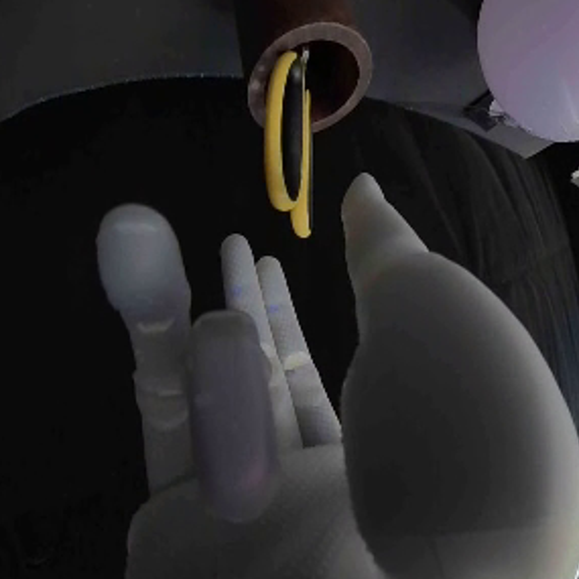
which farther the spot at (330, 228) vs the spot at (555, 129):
The spot at (330, 228)
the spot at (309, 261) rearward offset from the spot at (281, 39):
46.2 cm
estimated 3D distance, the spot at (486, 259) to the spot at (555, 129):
88.8 cm
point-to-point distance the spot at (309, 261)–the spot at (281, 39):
46.9 cm
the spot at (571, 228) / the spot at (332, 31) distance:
295.2 cm
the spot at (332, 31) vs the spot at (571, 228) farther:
The spot at (571, 228)
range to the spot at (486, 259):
87.9 cm
